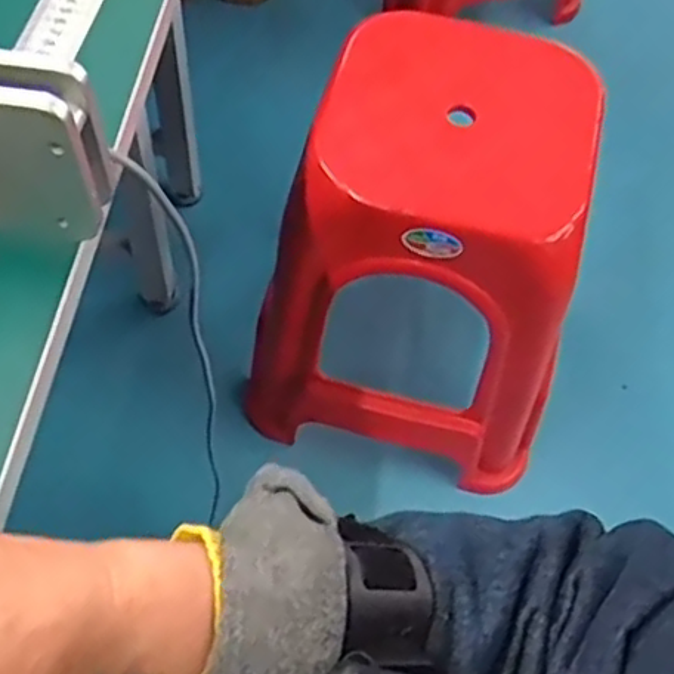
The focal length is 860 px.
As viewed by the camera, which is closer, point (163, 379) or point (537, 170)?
point (537, 170)

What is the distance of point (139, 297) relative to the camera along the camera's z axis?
1.304 m

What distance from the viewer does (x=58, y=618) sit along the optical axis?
22.5 cm

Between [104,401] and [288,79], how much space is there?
63.2cm

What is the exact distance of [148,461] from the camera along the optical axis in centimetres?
142.3

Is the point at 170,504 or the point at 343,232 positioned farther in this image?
the point at 170,504

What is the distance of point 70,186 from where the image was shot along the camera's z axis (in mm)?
391

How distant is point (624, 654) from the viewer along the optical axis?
0.272 m

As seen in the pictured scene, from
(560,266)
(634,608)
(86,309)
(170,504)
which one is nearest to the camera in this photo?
(634,608)

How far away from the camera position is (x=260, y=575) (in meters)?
0.264

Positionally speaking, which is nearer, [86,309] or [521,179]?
[521,179]

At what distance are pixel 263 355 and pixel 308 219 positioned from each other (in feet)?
0.839

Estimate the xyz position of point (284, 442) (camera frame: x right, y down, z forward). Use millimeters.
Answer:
(-74, 150, 1221)

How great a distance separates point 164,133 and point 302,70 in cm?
30.6

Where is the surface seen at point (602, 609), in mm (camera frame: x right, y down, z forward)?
(91, 93, 292)

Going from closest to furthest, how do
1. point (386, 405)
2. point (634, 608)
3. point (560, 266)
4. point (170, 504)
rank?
point (634, 608) → point (560, 266) → point (386, 405) → point (170, 504)

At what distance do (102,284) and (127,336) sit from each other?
0.095m

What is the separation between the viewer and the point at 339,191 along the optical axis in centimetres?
87.0

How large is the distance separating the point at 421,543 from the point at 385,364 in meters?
0.975

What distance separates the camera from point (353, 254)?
906mm

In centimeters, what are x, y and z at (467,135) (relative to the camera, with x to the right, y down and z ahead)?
(13.9, -21.4, 91.2)

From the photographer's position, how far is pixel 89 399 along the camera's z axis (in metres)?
1.370

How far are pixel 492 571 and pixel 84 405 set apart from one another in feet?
3.811
